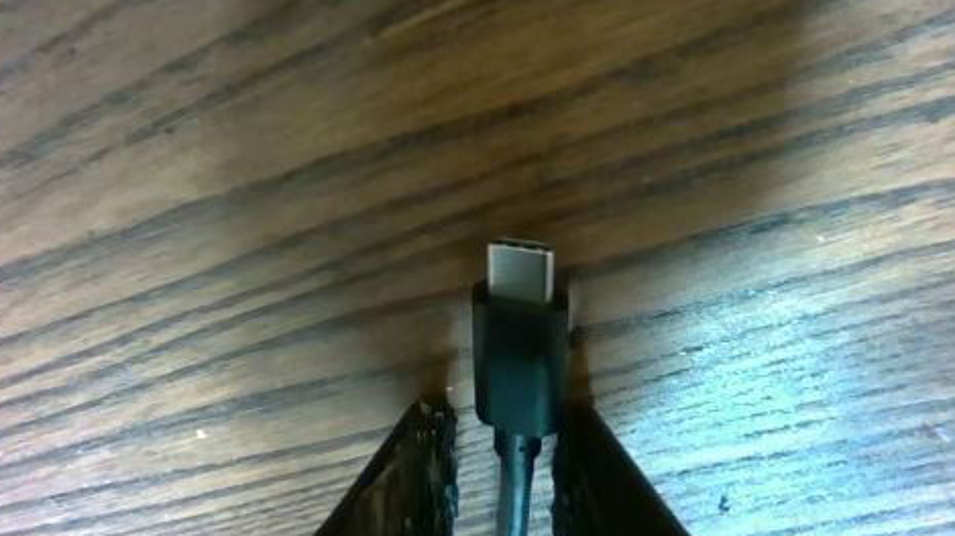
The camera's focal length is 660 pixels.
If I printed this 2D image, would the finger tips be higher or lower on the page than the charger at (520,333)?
The finger tips are lower in the 2D image.
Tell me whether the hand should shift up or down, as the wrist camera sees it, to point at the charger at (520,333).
Nudge it up.
